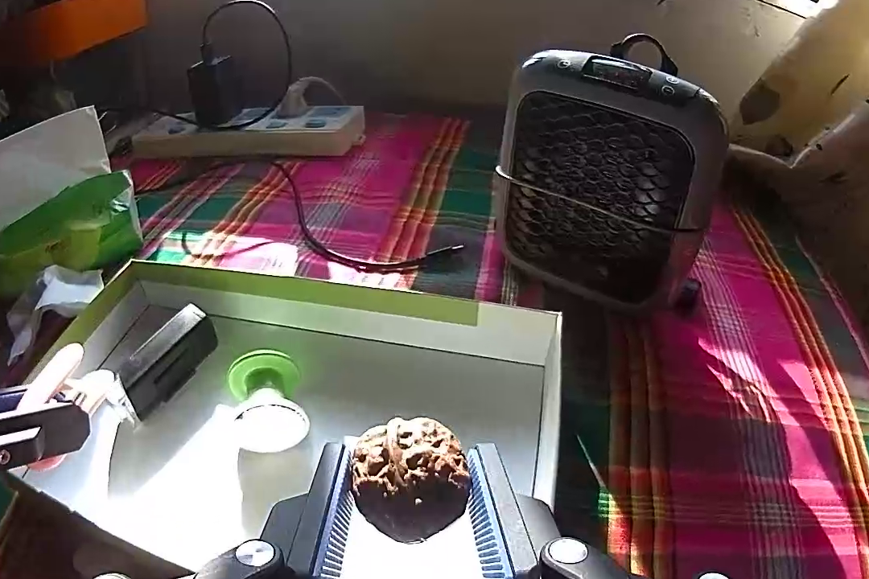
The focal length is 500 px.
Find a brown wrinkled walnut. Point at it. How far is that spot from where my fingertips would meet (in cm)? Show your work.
Where the fingertips would meet: at (407, 470), depth ≈ 12.9 cm
Brown wrinkled walnut: at (409, 463), depth ≈ 10.6 cm
Ahead = object depth - fingertip depth = 10.6 - 12.9 = -2.3 cm
Right of the fingertips ≈ 0.0 cm
Down from the fingertips ≈ -0.8 cm
Total distance = √(ahead² + right² + down²) = √((-2.3)² + 0.0² + (-0.8)²) = 2.4 cm
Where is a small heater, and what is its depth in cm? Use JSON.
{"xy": [615, 151], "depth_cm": 20.7}
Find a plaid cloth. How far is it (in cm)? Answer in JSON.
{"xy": [736, 438], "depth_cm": 20.0}
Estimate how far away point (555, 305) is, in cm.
26.8
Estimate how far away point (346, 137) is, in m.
0.43
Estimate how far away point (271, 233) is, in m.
0.33
